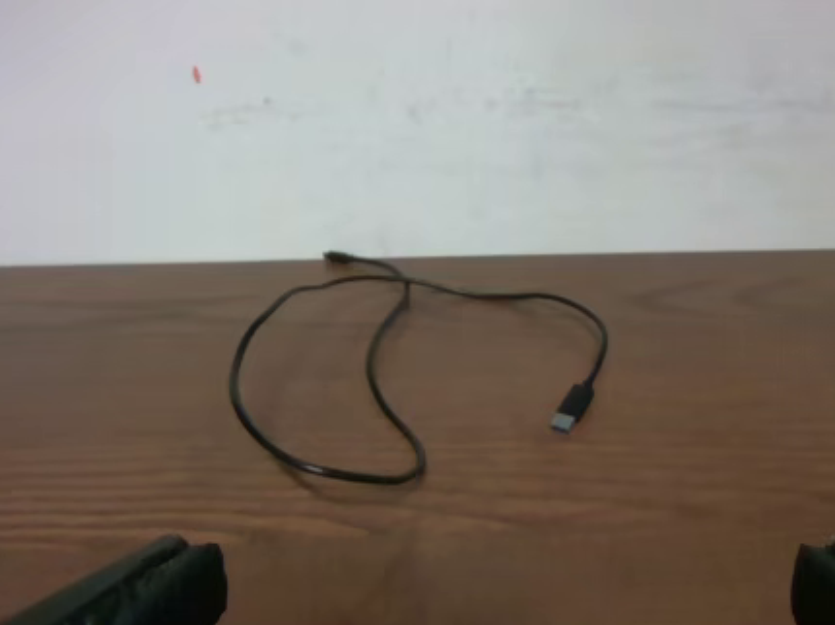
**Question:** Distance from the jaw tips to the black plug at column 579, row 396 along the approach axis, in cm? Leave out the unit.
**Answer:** 28.4

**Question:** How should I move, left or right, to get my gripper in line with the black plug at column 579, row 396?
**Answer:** right

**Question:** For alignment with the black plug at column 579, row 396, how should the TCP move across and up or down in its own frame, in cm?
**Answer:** 4.3 right, 13.5 down

